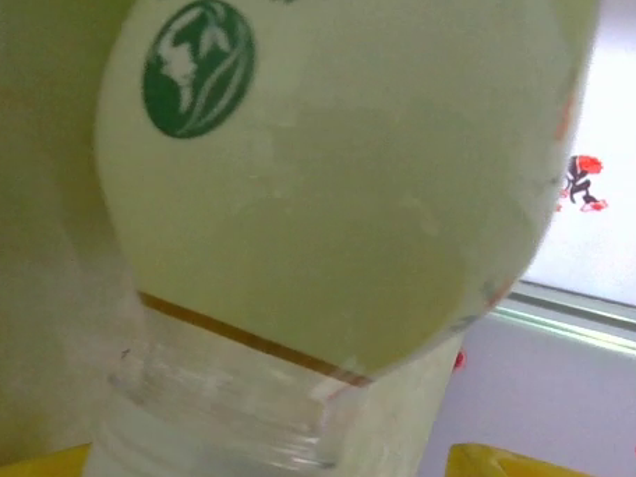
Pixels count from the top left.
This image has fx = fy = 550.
Along the camera's viewing axis, the spot at (530, 292) is 520 mm out.
Along the camera's viewing axis, the spot at (53, 419) is 84 mm out.
Along the camera's viewing axis, the spot at (55, 243) is 78 mm out.
Along the camera's viewing axis, the spot at (453, 374) is 535 mm out.
